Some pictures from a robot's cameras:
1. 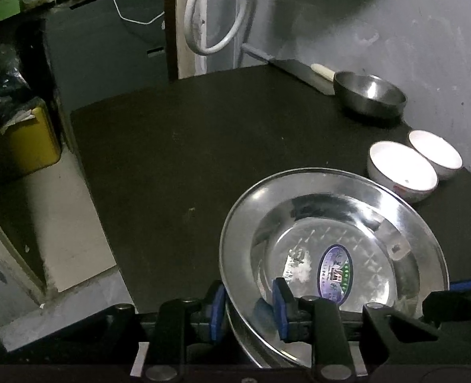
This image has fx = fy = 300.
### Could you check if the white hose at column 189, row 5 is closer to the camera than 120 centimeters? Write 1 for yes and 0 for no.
1

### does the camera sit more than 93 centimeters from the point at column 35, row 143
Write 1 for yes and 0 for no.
1

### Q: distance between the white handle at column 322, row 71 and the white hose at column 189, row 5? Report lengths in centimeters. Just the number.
30.7

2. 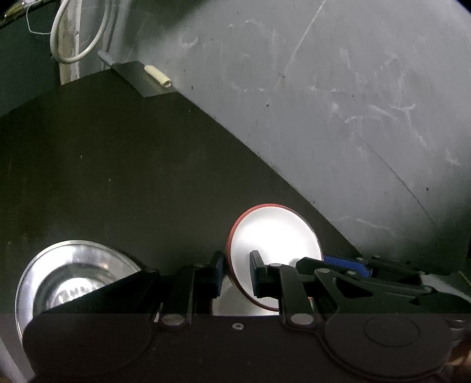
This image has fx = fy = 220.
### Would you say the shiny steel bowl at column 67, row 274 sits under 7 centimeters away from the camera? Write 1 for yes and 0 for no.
0

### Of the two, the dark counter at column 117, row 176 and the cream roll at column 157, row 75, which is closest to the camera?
dark counter

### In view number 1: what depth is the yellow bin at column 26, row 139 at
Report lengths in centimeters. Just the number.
128.6

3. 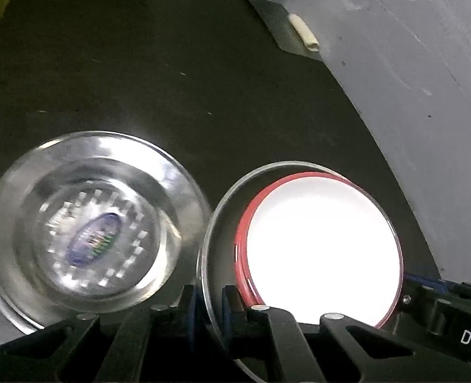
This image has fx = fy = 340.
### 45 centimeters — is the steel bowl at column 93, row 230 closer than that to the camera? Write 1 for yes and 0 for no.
1

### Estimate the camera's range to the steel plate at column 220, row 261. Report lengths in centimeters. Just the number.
15.6

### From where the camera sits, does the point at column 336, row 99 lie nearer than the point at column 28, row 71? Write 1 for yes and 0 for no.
0

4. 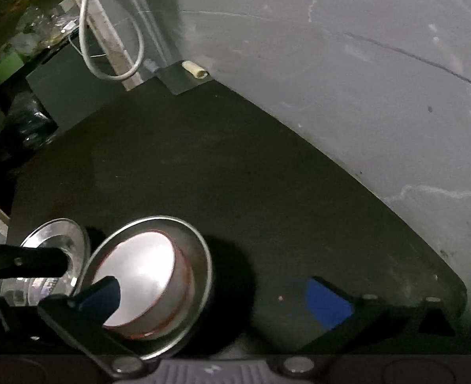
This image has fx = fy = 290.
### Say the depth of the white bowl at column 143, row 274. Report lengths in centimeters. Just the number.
20.1

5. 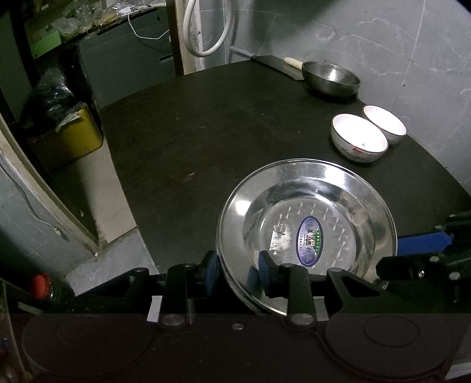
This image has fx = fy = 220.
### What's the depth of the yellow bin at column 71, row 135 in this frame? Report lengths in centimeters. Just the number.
115.4

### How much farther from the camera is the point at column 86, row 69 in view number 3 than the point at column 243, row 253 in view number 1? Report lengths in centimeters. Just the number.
16.1

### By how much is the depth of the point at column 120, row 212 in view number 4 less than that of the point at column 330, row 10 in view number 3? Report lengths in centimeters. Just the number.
12.1

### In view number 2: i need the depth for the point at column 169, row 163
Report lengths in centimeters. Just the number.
31.1

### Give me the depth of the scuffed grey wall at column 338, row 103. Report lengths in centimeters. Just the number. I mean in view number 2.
25.9

